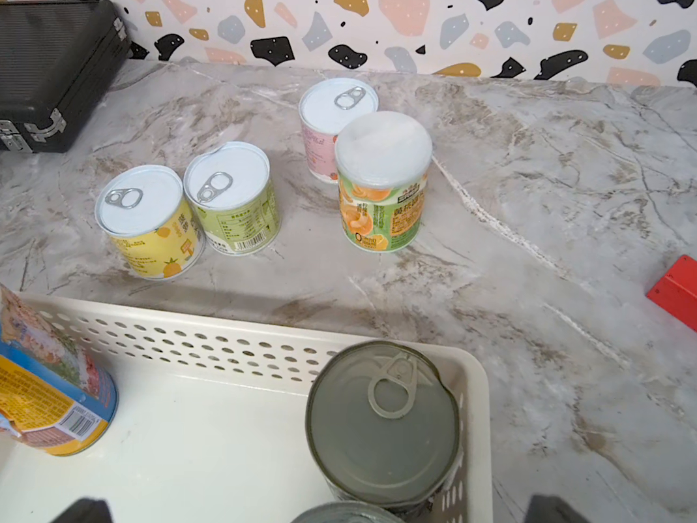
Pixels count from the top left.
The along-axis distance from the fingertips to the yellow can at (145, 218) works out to 27.7cm.
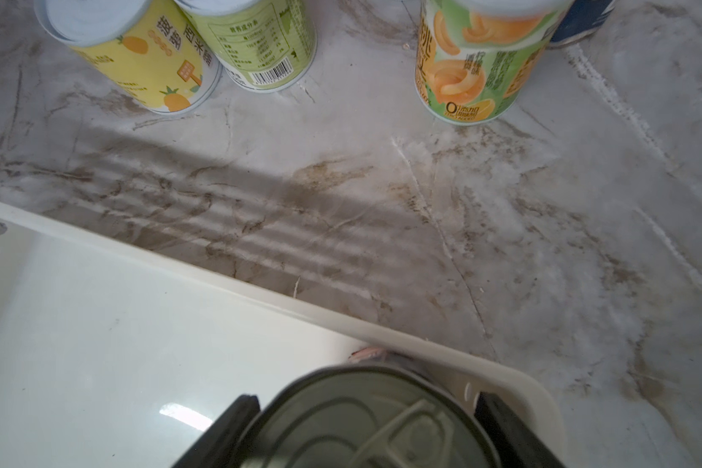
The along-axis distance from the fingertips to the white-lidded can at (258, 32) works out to 14.0cm.
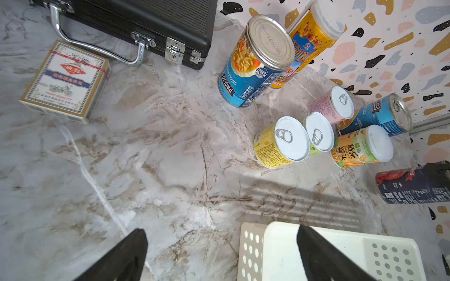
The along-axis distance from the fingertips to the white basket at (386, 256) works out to 11.6cm.
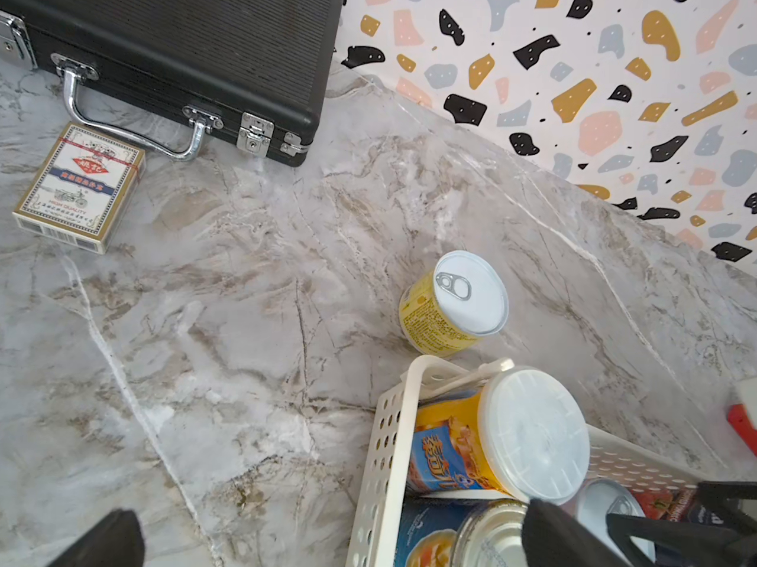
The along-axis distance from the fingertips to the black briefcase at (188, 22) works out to 33.9cm.
